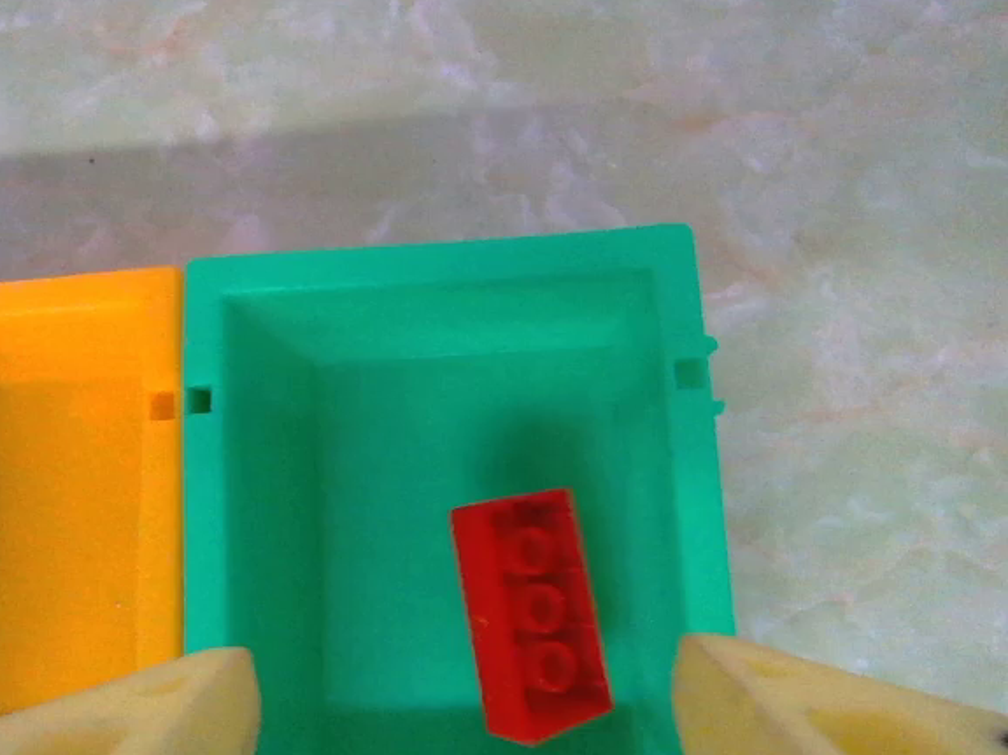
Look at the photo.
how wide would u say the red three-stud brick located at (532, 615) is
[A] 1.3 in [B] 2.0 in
A
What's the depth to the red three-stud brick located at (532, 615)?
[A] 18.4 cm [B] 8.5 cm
A
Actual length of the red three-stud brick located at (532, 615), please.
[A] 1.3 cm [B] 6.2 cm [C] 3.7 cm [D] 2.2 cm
B
